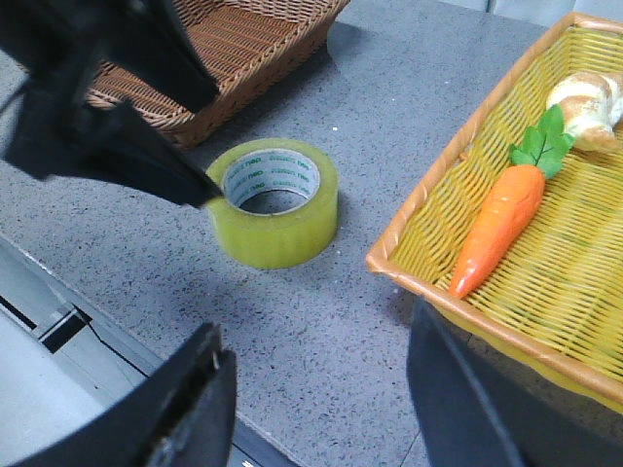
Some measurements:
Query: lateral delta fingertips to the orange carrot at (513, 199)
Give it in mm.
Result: 154 mm right
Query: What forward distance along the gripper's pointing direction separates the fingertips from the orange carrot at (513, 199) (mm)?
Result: 259 mm
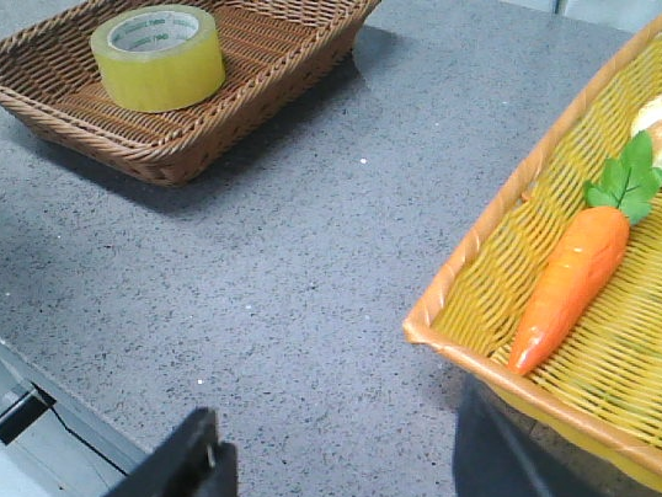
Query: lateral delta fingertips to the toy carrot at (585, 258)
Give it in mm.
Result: 151 mm right
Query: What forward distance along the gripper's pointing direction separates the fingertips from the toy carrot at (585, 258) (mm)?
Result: 254 mm
